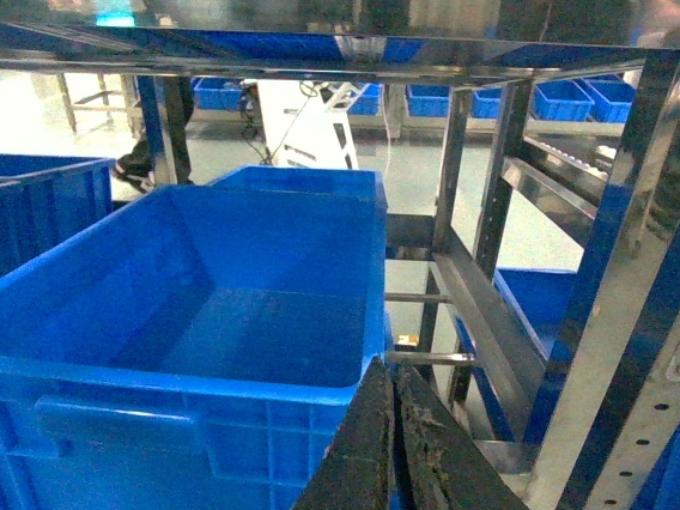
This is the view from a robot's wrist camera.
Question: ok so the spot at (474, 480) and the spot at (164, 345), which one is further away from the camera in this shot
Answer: the spot at (164, 345)

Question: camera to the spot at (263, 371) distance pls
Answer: 57.6 cm

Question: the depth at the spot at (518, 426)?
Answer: 52.8 cm

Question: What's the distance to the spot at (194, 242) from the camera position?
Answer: 72.7 cm

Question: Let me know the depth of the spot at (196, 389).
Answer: 28.6 cm

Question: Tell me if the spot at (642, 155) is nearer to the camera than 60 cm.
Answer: yep

